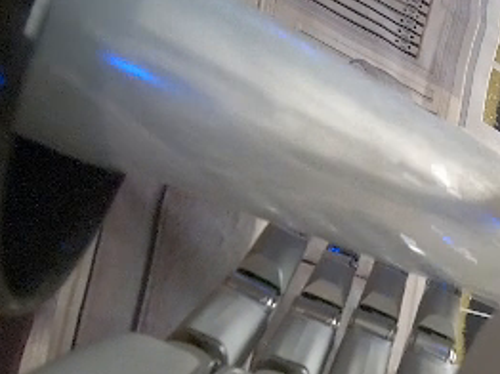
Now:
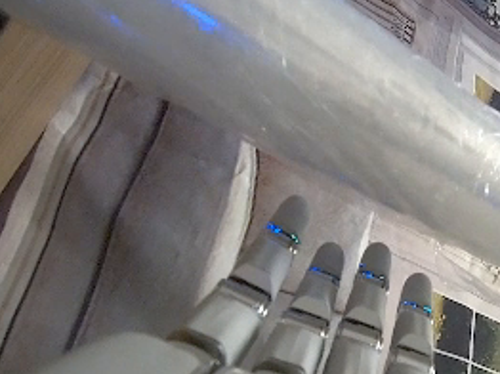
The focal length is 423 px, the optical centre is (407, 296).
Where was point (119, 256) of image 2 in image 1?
[167, 245]
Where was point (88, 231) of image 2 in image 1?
[136, 223]
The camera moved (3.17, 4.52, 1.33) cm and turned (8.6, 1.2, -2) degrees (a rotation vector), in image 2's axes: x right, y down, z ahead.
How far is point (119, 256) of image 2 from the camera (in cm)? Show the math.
Match in image 1: (167, 245)
Lens distortion: small
With the camera's turn undone = (167, 245) rotated by (-8.6, -1.2, 2) degrees = (158, 300)
Disparity in y = 300 - 256 = 44 px
Pixels from centre = 300 - 296 = 4 px
Depth = (focal length × move down - pixels from centre × move ahead) / disparity = (423 × 4.52 - 4 × 1.33) / 44 = (1911.96 - 5.32) / 44 = 1906.64 / 44 = 43.3 cm
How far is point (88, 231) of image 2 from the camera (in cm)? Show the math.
Match in image 1: (136, 223)
Lens distortion: small, but non-square pixels can throw off triangulation
Depth by eye ≈ 42.0 cm
